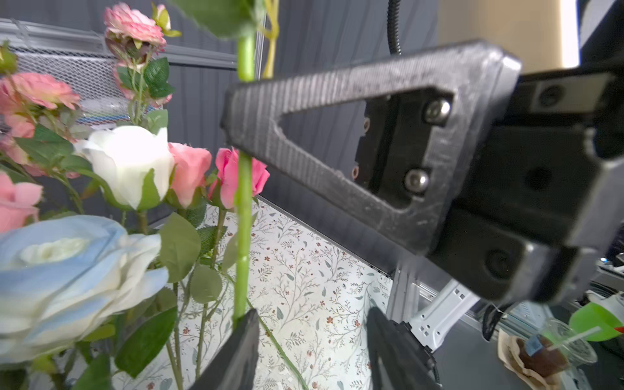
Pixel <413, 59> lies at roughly 65 mm from the camera.
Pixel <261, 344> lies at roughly 500 mm from the camera.
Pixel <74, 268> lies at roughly 103 mm from the camera.
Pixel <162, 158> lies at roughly 172 mm from the camera.
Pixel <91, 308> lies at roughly 106 mm from the camera.
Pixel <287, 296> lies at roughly 608 mm from the camera.
